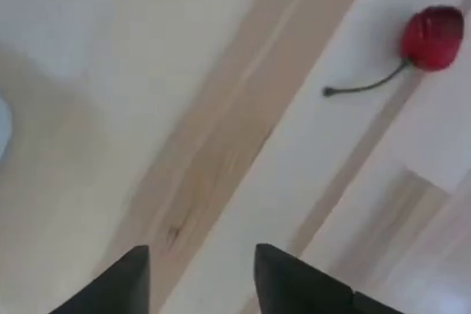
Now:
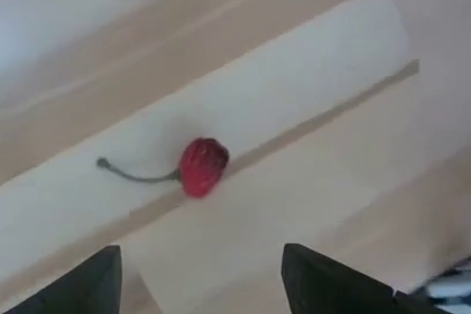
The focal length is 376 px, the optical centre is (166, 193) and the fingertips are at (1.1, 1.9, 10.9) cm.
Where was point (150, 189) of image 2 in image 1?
[384, 89]
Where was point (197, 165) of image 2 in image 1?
[436, 38]
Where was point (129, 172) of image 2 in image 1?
[358, 85]
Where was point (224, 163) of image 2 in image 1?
[460, 19]
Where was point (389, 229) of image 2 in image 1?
out of view
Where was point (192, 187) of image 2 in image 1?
[437, 61]
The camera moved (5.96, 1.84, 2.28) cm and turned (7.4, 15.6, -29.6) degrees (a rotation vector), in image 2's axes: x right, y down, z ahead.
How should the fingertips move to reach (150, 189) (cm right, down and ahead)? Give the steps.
Match in image 1: (384, 89)
Lens distortion: small
Without the rotation = (384, 89) rotated by (-7.4, -15.6, 29.6) degrees = (273, 228)
Shift in x = 273 - 150 = 123 px
Pixels from centre = 273 - 166 = 107 px
Depth = (focal length × move right - pixels from centre × move ahead) / shift = (376 × 5.96 - 107 × 2.28) / 123 = (2240.96 - 243.96) / 123 = 1997 / 123 = 16.2 cm
Right of the camera = (x - centre x) × depth / focal length = (150 - 166) × 16.2 / 376 = -0.7 cm
Down from the camera = (y - centre y) × depth / focal length = (189 - 193) × 16.2 / 376 = -0.2 cm
From the fingertips = (right, down, depth) - fingertips = (-0.7, -0.2, 16.2) - (1.1, 1.9, 10.9) = (-1.8, -2.1, 5.3) cm
Between the fingers? no
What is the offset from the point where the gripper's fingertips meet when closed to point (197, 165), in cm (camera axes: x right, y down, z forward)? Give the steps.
Match in image 1: (436, 38)
Lens distortion: small
Without the rotation = (436, 38) rotated by (-7.4, -15.6, 29.6) degrees = (325, 212)
Shift in x = 325 - 197 = 128 px
Pixels from centre = 325 - 166 = 159 px
Depth = (focal length × move right - pixels from centre × move ahead) / shift = (376 × 5.96 - 159 × 2.28) / 128 = (2240.96 - 362.52) / 128 = 1878.44 / 128 = 14.7 cm
Right of the camera = (x - centre x) × depth / focal length = (197 - 166) × 14.7 / 376 = 1.2 cm
Down from the camera = (y - centre y) × depth / focal length = (165 - 193) × 14.7 / 376 = -1.1 cm
From the fingertips = (right, down, depth) - fingertips = (1.2, -1.1, 14.7) - (1.1, 1.9, 10.9) = (0.1, -3.0, 3.8) cm
Between the fingers? no
